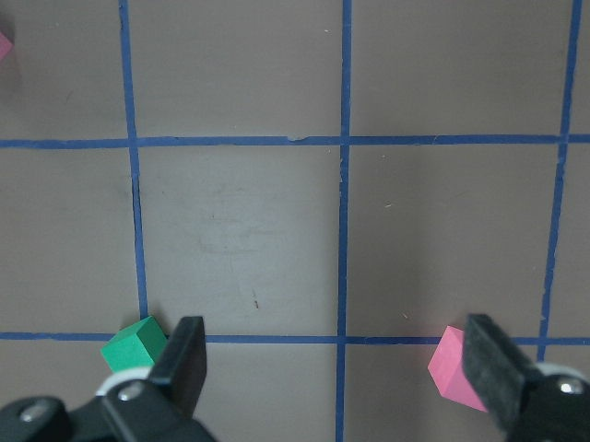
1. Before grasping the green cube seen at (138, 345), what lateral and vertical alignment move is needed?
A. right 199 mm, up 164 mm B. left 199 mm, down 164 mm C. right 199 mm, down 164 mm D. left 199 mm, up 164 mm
B
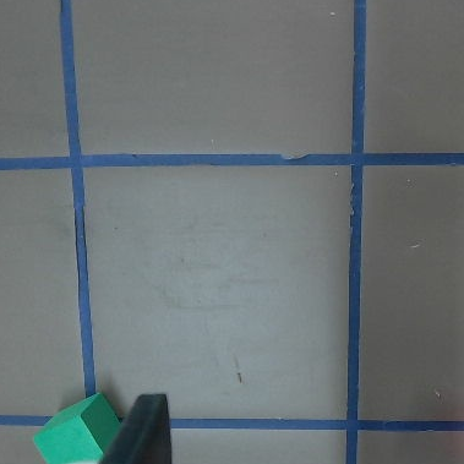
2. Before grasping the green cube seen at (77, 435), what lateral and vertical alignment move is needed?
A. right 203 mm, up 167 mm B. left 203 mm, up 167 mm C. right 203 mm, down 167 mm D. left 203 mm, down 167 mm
D
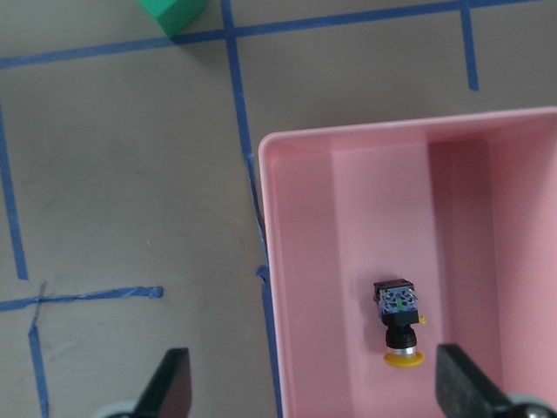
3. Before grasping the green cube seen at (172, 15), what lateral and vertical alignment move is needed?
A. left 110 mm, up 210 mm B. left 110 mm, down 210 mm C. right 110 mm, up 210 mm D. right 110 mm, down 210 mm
A
